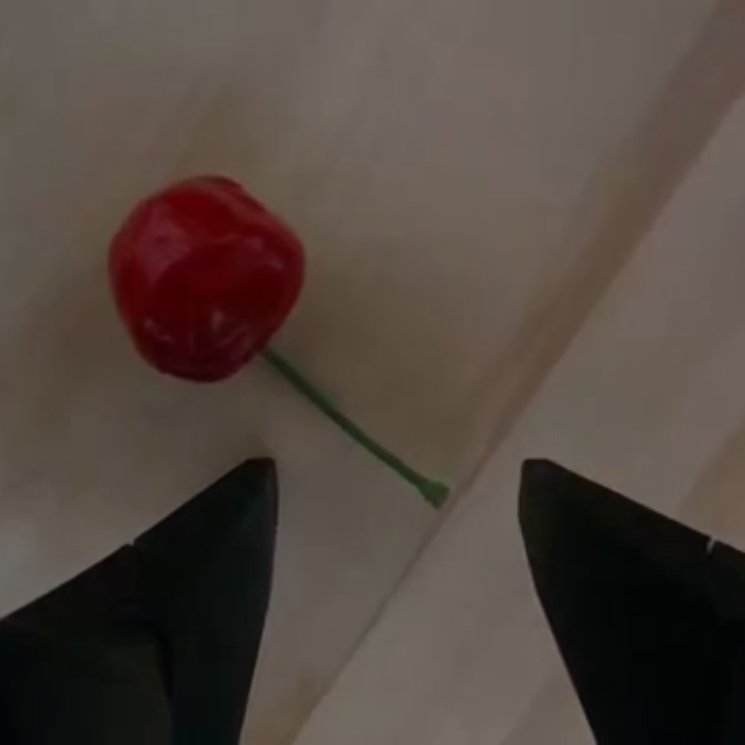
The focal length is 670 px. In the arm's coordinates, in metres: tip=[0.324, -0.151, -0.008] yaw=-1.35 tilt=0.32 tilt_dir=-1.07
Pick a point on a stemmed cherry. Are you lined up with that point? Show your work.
Stemmed cherry: at (205, 278)
Spot straight below the gripper: (390, 489)
Gap right in the image: about -0.031 m
Gap up in the image: about 0.039 m
Image right, in the arm's axes = (cos(yaw), sin(yaw)) = (cos(-1.35), sin(-1.35)) = (0.219, -0.976)
Image up, in the arm's axes = (-sin(yaw), cos(yaw)) = (0.976, 0.219)
Move = gap right * image right + gap up * image up = -0.031 * (0.219, -0.976) + 0.039 * (0.976, 0.219) = (0.031, 0.039) m
Goal = tip + move = (0.324, -0.151) + (0.031, 0.039) = (0.355, -0.112) m
Distance to move = sqrt(0.031^2 + 0.039^2) = 0.050 m
Lined up (within 0.02 m)? 0.050 >= 0.02, so no
